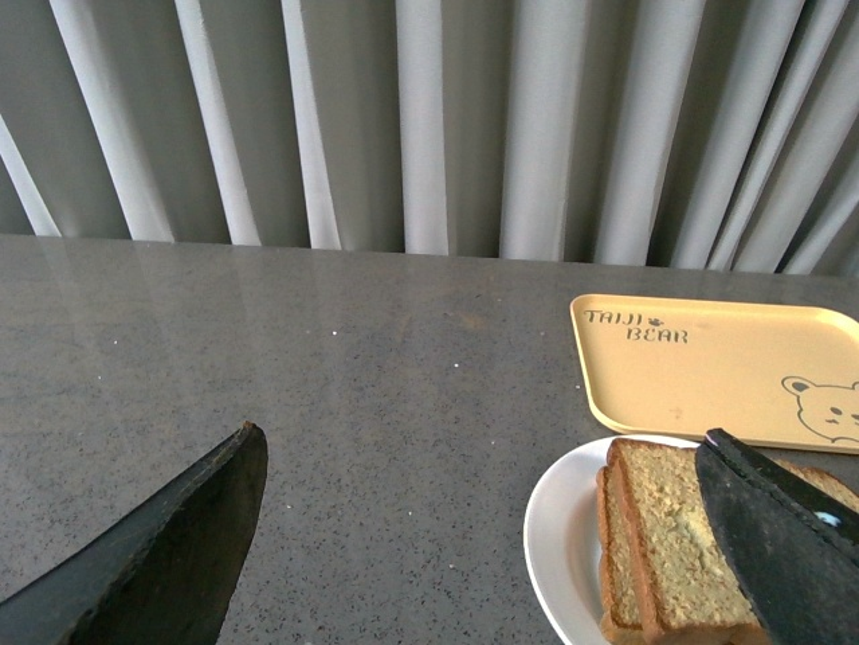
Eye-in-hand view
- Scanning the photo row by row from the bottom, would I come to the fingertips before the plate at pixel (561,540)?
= no
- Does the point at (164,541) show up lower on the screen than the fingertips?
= yes
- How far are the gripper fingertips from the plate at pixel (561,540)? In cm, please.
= 26.4
